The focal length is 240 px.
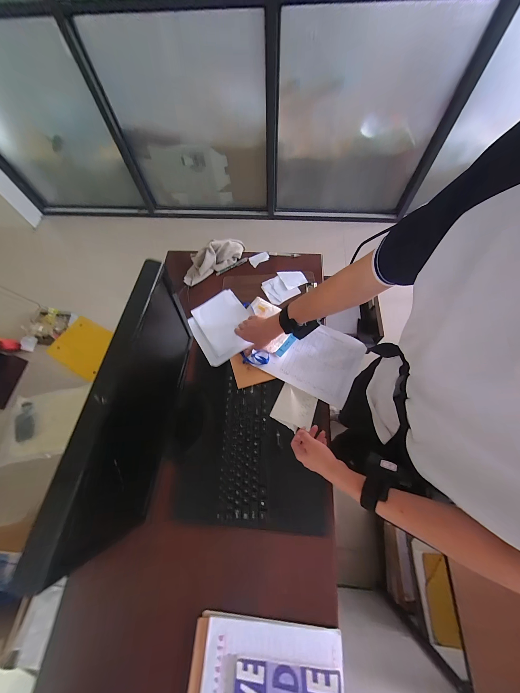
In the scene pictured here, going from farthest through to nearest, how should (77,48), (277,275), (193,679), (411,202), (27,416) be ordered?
(411,202), (77,48), (27,416), (277,275), (193,679)

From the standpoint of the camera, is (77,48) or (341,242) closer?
(77,48)

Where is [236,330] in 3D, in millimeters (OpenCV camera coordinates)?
(-70, -46, 720)

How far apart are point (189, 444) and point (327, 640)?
0.471m

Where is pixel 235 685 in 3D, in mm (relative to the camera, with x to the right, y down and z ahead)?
(-46, 633, 453)

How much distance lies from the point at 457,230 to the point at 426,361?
0.188 meters

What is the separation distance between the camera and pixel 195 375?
0.689 metres

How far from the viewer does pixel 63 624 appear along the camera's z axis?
0.534 meters

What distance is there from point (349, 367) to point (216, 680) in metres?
0.704

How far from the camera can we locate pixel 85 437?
581 millimetres

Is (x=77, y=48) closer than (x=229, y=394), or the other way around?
(x=229, y=394)

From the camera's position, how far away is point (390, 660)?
0.671m

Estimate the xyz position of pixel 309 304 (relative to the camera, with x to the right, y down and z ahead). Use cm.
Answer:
(9.7, -8.2, 47.8)

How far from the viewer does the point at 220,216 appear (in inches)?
76.87

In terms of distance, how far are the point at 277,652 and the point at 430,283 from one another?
70.9 centimetres

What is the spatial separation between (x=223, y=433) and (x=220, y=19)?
1534 millimetres

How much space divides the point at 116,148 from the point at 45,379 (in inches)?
63.81

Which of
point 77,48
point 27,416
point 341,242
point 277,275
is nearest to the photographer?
point 277,275

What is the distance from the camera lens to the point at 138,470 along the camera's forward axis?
57.0cm

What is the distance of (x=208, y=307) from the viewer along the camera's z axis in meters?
0.824

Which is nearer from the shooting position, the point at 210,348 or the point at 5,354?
the point at 210,348

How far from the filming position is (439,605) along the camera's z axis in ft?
2.541

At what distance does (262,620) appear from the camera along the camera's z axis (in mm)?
486
